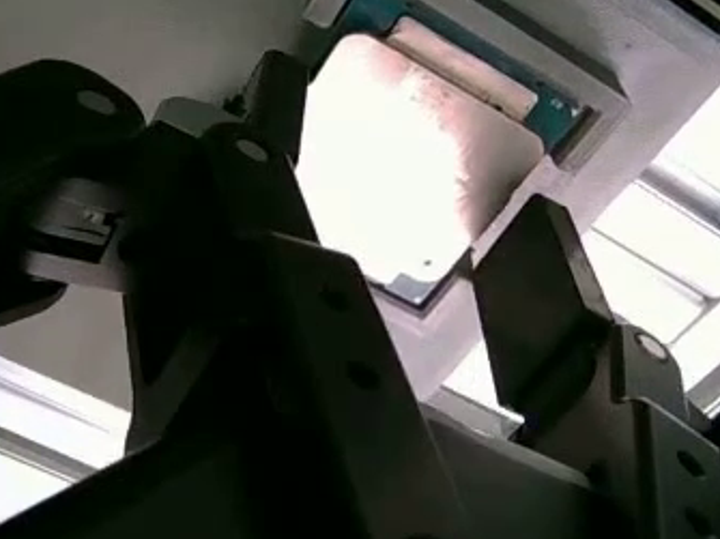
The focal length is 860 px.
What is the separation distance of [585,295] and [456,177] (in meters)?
0.04

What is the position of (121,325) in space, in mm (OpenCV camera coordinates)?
(-55, 13, 197)

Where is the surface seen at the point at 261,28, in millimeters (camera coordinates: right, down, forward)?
(-18, -44, 153)

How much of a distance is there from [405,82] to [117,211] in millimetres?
58

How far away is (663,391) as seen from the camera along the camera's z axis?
0.12m

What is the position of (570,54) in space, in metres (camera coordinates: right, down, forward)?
(0.037, -0.038, 0.147)

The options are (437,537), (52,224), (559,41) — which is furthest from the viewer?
(559,41)

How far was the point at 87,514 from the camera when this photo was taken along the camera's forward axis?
67 millimetres

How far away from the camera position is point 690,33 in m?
0.13

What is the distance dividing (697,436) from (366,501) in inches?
2.07

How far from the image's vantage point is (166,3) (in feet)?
0.49

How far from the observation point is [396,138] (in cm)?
14.8

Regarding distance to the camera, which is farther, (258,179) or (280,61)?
(280,61)

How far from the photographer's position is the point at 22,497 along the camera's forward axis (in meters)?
0.24

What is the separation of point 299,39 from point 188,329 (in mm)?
73

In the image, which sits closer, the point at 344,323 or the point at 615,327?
the point at 344,323

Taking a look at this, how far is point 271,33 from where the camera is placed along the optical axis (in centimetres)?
15.3

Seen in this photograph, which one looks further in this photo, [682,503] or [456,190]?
[456,190]

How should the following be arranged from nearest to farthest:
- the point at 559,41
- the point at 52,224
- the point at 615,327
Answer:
the point at 52,224 → the point at 615,327 → the point at 559,41

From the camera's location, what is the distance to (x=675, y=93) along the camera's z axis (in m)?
0.16

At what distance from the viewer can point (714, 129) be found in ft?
0.55

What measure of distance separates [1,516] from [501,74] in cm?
19.7

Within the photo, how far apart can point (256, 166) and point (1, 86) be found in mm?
33
